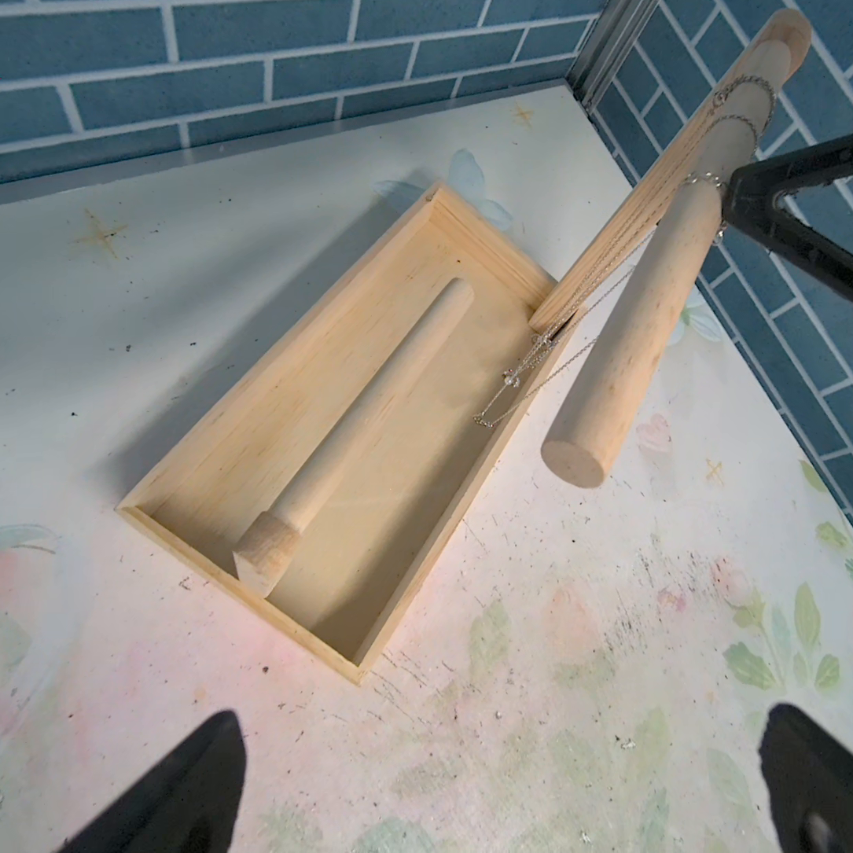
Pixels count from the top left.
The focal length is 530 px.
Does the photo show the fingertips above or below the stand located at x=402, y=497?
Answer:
below
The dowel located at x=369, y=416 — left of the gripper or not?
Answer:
yes
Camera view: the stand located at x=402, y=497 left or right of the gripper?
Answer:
left
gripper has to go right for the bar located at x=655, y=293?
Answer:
yes
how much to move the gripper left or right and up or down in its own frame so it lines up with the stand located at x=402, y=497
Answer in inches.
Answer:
left by 2.7 inches; down by 4.7 inches
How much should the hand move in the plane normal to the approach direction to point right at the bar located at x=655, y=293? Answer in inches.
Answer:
right by 1.7 inches; up by 1.9 inches
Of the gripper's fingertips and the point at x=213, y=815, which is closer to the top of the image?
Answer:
the gripper's fingertips
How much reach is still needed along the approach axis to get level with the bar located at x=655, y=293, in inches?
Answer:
3.3 inches
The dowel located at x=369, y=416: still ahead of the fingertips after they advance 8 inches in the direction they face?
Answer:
no
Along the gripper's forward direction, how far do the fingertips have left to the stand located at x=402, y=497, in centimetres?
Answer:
23.1 centimetres
